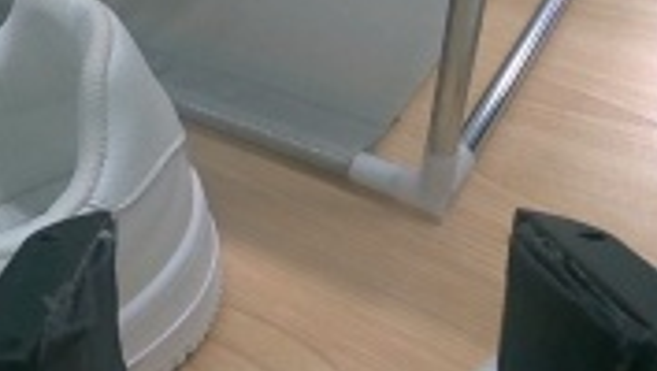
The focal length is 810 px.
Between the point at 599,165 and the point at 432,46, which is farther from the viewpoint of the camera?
the point at 432,46

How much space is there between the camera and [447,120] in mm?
252

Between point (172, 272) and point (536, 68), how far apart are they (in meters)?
0.189

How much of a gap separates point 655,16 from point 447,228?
0.157 meters

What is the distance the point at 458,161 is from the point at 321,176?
0.048m

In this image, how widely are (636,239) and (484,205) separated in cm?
4.9

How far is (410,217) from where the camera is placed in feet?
0.911

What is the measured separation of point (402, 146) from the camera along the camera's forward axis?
299 millimetres

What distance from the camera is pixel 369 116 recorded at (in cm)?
30.9

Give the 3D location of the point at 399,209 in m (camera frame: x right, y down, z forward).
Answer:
(0.023, 0.009, 0.280)

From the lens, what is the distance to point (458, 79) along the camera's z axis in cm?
24.0

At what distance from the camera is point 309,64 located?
332 millimetres

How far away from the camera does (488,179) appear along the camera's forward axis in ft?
0.959

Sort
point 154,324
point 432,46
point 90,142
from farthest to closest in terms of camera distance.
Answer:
1. point 432,46
2. point 154,324
3. point 90,142

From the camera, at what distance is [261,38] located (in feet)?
1.128

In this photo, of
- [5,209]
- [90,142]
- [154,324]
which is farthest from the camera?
[5,209]

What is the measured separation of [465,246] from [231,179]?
8.5 cm

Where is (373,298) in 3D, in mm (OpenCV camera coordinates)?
(13, 36, 254)

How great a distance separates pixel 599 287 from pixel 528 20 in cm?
28.3

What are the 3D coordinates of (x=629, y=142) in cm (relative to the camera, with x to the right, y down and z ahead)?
(10.8, -1.5, 30.7)

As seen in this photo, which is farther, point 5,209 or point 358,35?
point 358,35

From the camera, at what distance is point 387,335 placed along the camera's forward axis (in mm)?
244

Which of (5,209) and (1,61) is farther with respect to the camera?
(5,209)
